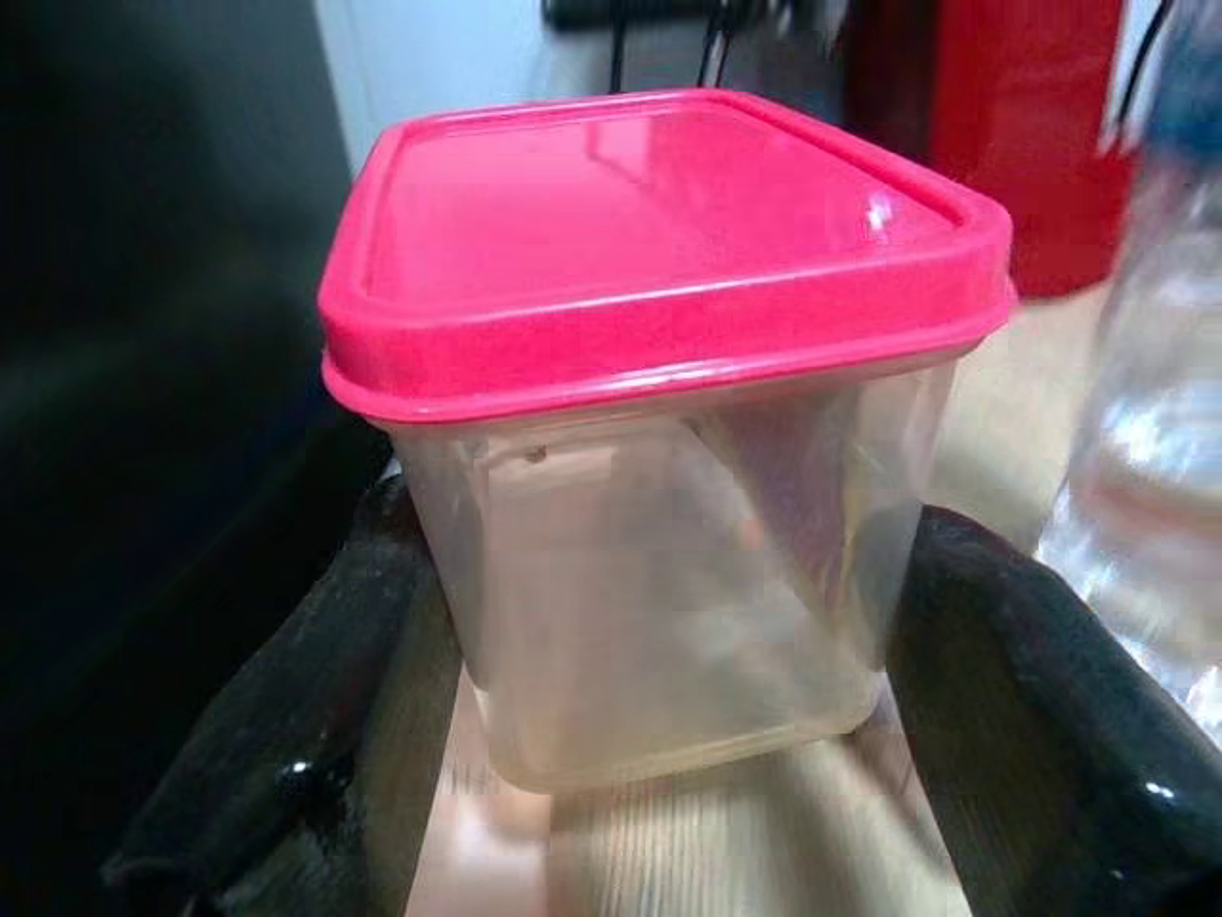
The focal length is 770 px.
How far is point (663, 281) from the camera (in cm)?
6.2
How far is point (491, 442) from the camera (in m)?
0.067
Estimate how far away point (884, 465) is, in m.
0.074
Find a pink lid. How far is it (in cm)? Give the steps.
Pixel: (659, 239)
Endpoints: (321, 285), (992, 201)
Size in the image = √((992 − 321)² + (285 − 201)²) = 676 px
Physical size ≈ 6.2 cm
Depth = focal length × physical size ÷ size in the image = 770 × 6.2 ÷ 676 = 7.1 cm
